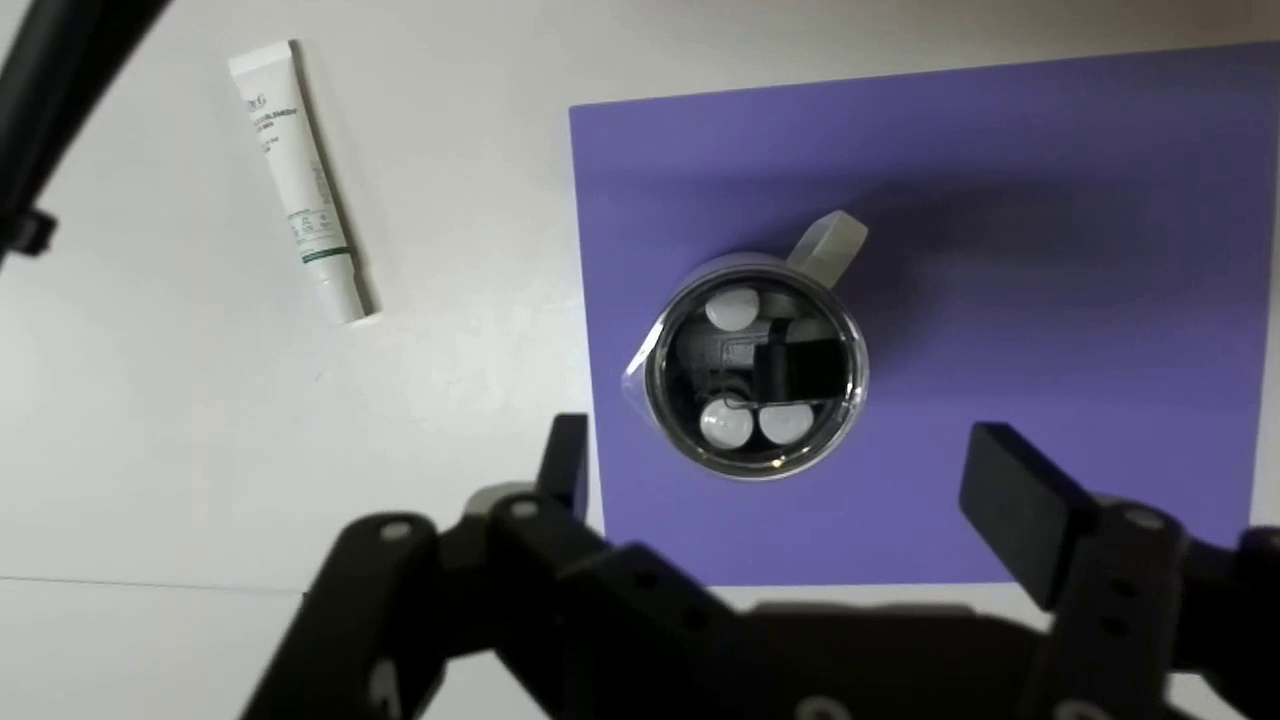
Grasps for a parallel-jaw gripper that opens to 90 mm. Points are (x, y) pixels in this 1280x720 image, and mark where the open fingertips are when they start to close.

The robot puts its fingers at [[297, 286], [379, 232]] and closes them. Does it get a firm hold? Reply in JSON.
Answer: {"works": true}

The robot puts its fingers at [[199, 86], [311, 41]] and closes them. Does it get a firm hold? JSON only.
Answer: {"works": false, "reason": "slips"}

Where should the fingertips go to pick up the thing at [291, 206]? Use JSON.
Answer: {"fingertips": [[277, 206], [349, 175]]}

